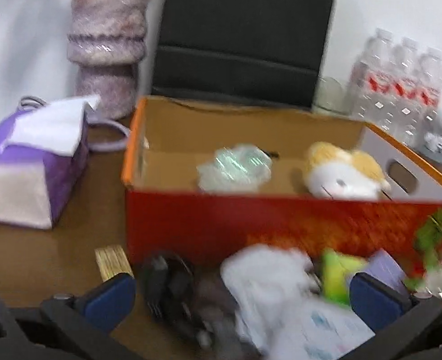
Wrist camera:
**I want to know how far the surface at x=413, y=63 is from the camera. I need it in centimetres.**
About 56.5 cm.

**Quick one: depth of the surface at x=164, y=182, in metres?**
About 0.375 m.

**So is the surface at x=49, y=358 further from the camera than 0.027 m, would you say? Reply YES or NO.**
YES.

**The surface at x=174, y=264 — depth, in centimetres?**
About 23.0 cm.

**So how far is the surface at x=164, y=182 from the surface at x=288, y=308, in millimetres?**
About 220 mm.

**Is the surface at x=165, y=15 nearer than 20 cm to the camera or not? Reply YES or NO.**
NO.

